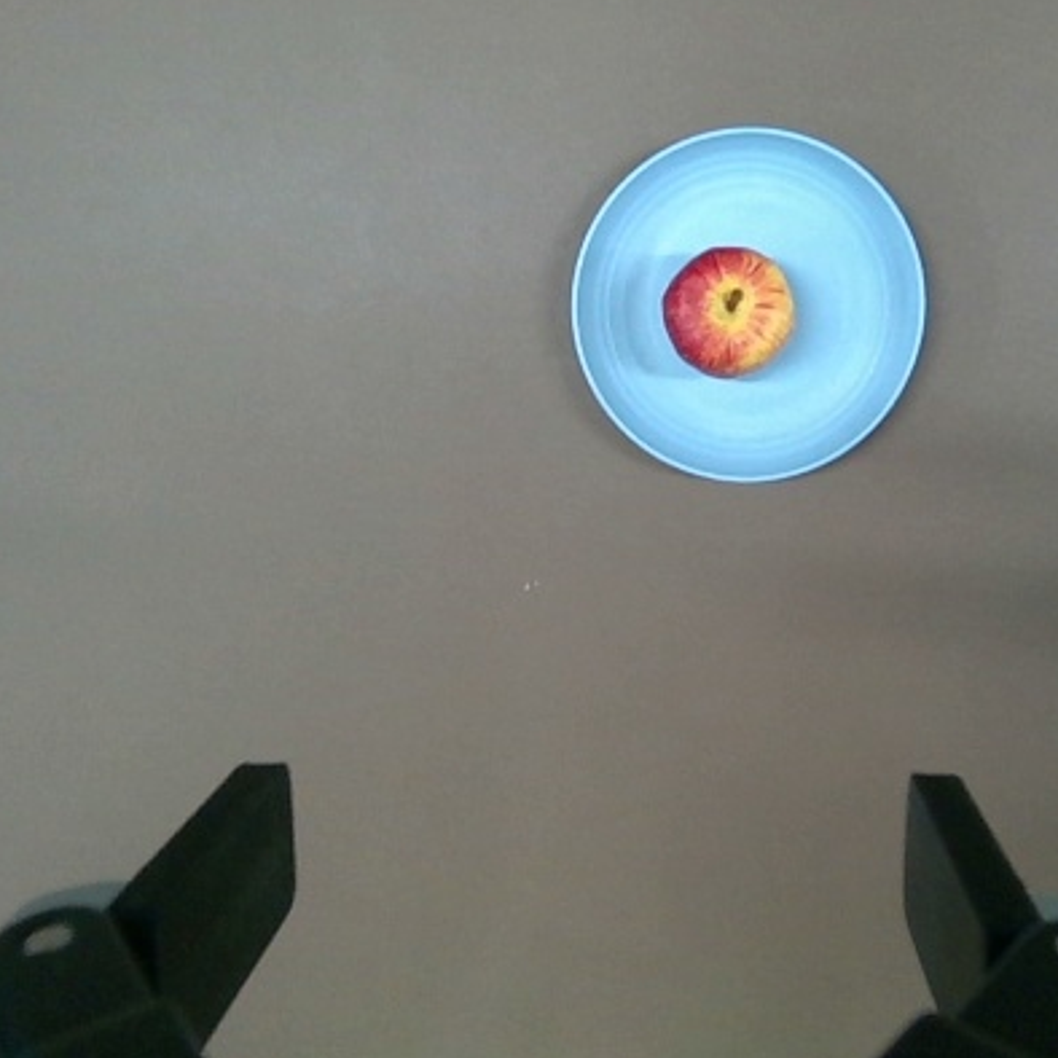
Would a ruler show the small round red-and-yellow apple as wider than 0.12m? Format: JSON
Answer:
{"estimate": false}
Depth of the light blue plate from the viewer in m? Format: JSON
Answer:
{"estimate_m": 0.597}
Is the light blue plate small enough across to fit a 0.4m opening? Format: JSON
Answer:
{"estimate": true}
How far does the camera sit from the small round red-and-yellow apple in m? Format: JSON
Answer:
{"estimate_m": 0.550}
